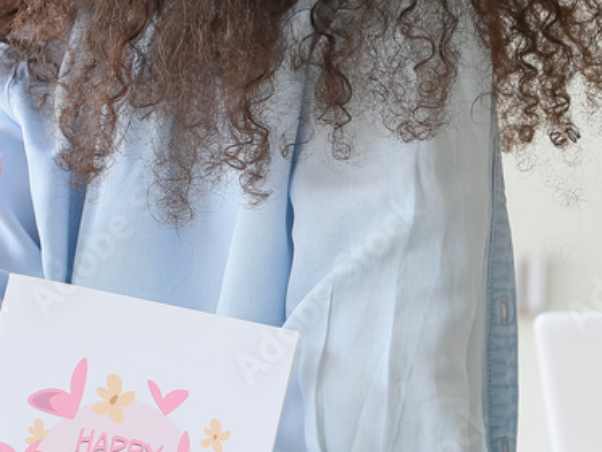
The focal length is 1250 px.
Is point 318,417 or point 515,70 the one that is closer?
point 318,417

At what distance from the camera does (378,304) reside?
60cm

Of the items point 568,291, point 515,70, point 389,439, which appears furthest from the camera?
point 568,291

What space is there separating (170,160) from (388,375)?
166mm

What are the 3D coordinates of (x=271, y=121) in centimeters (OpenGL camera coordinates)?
(-1, 5, -65)

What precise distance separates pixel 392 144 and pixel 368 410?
0.13 metres

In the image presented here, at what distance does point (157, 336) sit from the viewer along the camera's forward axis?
596 millimetres

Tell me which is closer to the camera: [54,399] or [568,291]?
[54,399]

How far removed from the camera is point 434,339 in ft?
1.97

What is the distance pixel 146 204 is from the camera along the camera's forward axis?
67cm

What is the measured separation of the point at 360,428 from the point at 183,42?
8.4 inches

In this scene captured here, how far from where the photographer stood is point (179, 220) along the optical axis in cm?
67

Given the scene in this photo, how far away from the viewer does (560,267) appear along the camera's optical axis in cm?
440

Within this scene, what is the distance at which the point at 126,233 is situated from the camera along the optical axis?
0.67m

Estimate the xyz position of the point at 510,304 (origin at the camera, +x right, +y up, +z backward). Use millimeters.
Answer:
(128, -48, -756)

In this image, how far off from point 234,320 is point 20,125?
0.73 ft

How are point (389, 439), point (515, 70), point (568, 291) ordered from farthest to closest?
1. point (568, 291)
2. point (515, 70)
3. point (389, 439)

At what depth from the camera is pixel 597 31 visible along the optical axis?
2.53ft

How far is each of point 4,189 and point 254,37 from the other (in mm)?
203

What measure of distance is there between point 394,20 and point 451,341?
6.8 inches

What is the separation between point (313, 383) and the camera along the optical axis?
0.60 m

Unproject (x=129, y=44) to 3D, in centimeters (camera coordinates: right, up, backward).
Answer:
(-9, 9, -66)

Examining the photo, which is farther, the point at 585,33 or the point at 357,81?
the point at 585,33
